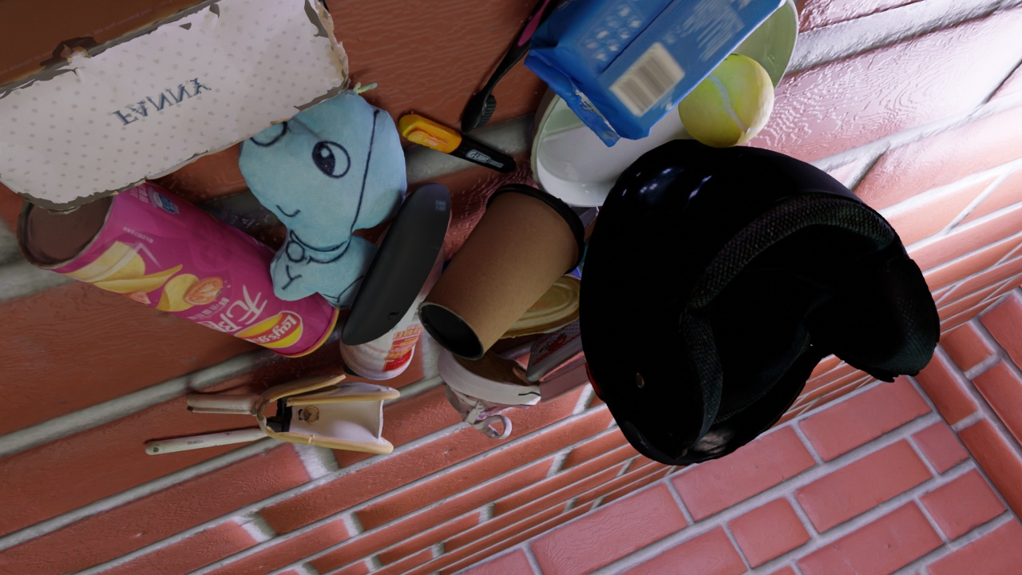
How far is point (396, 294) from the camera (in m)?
0.577
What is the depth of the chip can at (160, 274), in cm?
47.5
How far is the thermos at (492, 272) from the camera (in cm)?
58.1
